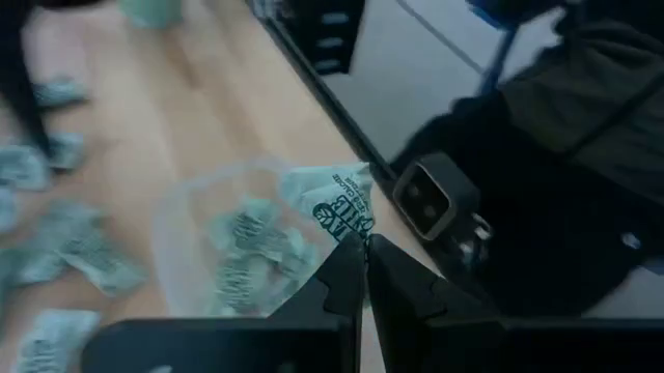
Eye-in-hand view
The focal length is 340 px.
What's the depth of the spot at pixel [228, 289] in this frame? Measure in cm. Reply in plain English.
The distance from the camera to the spot at pixel [228, 289] is 18.9 centimetres.
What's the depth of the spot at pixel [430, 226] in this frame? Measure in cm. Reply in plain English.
The distance from the camera to the spot at pixel [430, 226] is 22.6 centimetres.
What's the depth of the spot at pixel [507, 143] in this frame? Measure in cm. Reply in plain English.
The distance from the camera to the spot at pixel [507, 143] is 59.7 centimetres.
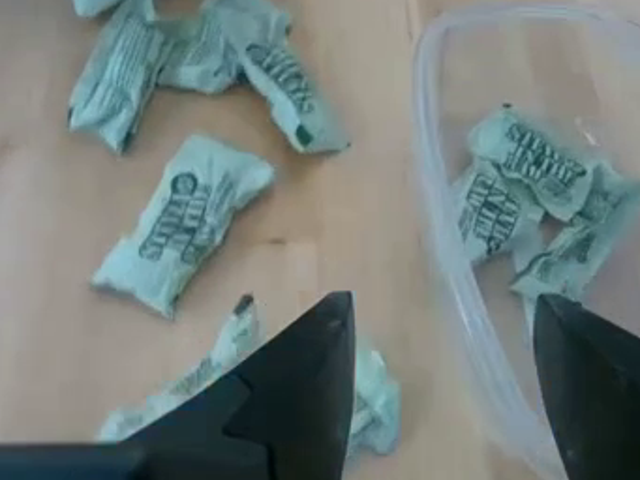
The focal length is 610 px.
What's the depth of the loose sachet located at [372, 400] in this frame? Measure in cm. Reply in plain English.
The distance from the camera to the loose sachet located at [372, 400] is 16.9 centimetres.
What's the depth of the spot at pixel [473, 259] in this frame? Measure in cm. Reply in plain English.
The distance from the camera to the spot at pixel [473, 259] is 18.1 centimetres.
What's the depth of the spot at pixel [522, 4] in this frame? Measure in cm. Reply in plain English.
The distance from the camera to the spot at pixel [522, 4] is 25.2 centimetres.
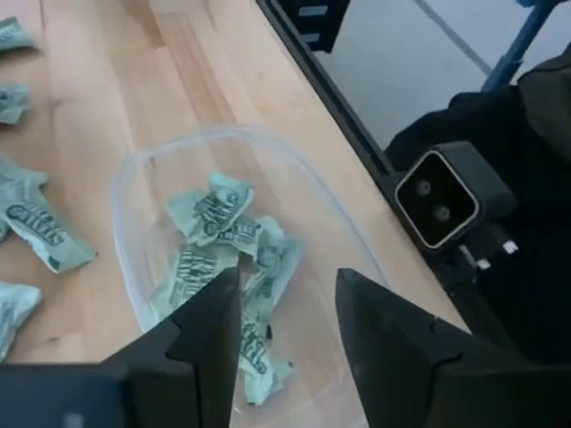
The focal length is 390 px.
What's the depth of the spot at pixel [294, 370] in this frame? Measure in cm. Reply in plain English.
The distance from the camera to the spot at pixel [294, 370] is 18.0 centimetres.
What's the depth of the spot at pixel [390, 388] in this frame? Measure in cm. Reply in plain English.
The distance from the camera to the spot at pixel [390, 388] is 7.5 centimetres.
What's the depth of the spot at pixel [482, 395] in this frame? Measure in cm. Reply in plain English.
The distance from the camera to the spot at pixel [482, 395] is 5.0 centimetres.
